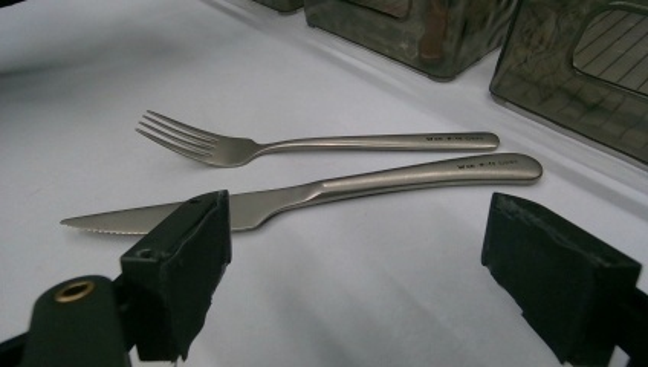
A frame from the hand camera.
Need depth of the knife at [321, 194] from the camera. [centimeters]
15.8 cm.
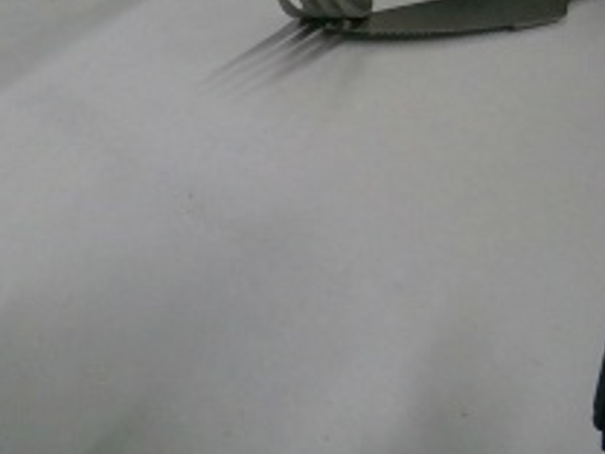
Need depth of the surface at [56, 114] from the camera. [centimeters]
17.0 cm.
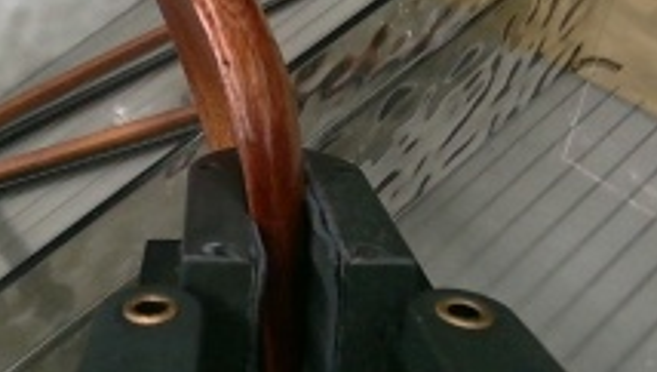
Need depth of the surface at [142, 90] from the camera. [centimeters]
28.8 cm.
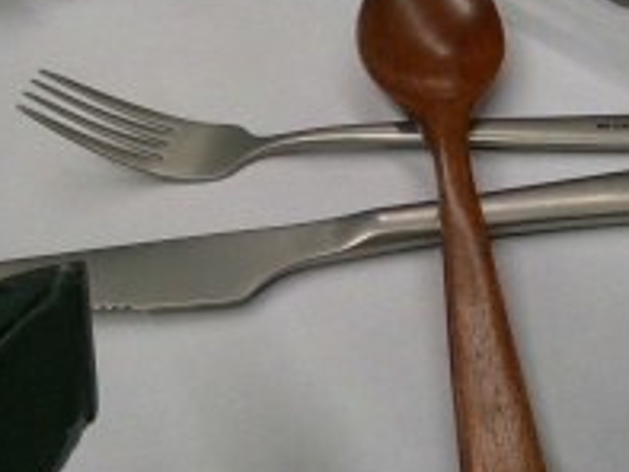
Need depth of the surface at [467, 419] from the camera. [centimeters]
13.0 cm.
